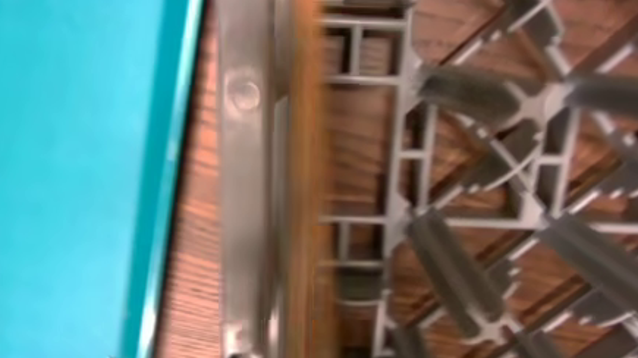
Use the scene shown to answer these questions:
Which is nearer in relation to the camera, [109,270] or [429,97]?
[429,97]

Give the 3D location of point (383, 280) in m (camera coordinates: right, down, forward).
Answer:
(0.027, 0.043, 0.201)

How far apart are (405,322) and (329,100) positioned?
0.101m

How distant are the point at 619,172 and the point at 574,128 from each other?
0.088 feet

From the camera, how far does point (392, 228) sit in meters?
0.194

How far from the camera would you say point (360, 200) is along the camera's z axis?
0.631ft

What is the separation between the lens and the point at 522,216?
0.622ft

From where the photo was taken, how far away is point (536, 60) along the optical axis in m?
0.181

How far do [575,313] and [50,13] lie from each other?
24.6cm

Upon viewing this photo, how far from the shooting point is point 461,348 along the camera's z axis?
21.1cm

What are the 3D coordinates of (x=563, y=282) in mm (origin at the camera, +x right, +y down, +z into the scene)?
(105, 44, 203)

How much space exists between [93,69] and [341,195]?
10.8 centimetres

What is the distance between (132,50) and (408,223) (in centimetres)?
12.7

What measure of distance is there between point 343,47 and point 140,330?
0.152 m

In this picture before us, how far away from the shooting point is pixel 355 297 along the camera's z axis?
199mm

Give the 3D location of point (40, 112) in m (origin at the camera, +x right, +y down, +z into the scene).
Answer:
(-0.111, -0.027, 0.188)

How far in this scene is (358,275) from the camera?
200mm

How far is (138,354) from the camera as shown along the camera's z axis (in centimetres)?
21.3

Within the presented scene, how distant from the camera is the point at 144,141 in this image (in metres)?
0.191

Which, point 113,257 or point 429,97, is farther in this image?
point 113,257
